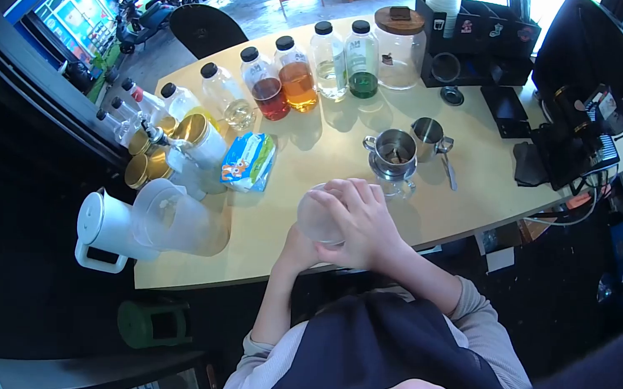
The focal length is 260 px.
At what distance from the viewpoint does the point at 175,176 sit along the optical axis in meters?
0.53

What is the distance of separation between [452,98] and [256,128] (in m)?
0.57

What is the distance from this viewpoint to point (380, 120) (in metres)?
0.64

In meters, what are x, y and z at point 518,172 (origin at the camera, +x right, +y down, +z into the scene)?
(0.542, -0.065, 0.509)

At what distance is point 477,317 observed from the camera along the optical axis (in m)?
0.31

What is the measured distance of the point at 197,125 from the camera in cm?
54.0

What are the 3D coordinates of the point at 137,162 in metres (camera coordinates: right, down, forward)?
(-0.427, -0.083, 0.521)

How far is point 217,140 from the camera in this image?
1.918ft

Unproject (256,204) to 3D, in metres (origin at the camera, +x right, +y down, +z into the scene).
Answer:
(-0.137, 0.025, 0.625)

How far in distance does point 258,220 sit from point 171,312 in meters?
1.26

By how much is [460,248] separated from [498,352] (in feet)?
3.36

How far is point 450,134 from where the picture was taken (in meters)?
0.58

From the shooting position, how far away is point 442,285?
339 millimetres

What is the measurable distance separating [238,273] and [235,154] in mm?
290

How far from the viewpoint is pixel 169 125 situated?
56.2cm

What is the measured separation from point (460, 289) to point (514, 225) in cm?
95.2

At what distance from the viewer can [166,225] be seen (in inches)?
19.43
